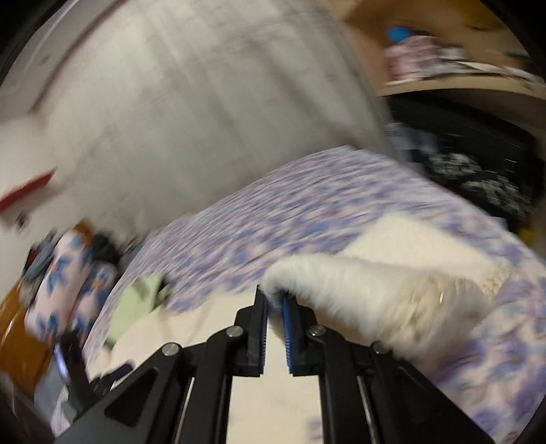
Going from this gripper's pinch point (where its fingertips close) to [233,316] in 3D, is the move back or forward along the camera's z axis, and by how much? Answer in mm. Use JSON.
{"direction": "forward", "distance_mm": 261}

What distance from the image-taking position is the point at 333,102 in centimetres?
92.7

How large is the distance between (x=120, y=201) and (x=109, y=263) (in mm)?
495

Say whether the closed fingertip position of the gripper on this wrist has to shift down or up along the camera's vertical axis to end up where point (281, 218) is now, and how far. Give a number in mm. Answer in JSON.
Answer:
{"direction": "up", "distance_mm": 89}

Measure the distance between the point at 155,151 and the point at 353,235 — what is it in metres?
1.333

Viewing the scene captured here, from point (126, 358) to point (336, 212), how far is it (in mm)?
703

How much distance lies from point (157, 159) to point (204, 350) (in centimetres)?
146.5

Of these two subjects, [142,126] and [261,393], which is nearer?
[261,393]

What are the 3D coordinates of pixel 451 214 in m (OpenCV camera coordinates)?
(0.348, -0.042, 0.299)

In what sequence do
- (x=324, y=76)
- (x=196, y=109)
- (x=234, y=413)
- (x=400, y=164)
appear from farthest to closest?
(x=196, y=109)
(x=324, y=76)
(x=400, y=164)
(x=234, y=413)

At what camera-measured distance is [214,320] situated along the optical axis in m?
0.407

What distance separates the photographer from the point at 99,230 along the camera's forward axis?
1.289 metres

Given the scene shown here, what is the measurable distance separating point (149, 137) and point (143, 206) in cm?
50.7

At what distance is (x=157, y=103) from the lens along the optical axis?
101.1cm

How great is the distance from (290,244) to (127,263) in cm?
135.0

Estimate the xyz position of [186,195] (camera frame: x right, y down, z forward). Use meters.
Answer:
(-0.592, -0.272, 1.338)

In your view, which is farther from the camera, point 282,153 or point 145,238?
point 145,238

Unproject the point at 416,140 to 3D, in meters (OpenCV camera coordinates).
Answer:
(0.682, -0.455, 0.753)

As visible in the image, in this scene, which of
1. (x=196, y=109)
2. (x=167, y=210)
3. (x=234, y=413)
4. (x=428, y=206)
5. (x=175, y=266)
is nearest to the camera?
(x=234, y=413)

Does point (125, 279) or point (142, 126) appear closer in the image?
point (125, 279)

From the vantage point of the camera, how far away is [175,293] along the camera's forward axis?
585 millimetres

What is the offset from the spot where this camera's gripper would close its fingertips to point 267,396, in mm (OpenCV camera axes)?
(-8, 180, 92)

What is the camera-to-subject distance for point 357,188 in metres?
0.572

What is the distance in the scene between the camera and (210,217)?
105.8 cm

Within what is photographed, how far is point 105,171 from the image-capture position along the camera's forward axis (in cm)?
114.4

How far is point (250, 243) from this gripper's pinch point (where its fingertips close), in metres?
0.485

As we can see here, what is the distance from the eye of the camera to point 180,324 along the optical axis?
447mm
